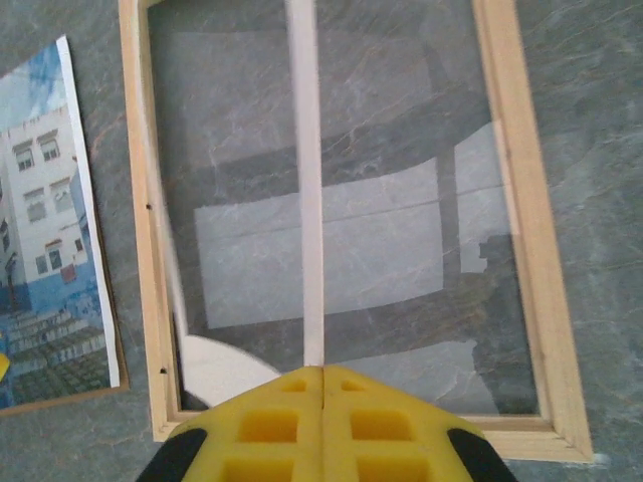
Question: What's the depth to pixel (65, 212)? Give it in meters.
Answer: 0.436 m

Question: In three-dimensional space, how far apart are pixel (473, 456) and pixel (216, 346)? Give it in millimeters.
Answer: 331 mm

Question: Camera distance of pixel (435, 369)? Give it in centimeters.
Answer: 29.2 cm

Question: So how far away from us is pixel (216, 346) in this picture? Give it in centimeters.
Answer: 35.8 cm

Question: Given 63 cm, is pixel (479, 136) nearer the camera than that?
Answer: yes

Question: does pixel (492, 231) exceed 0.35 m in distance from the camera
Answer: no

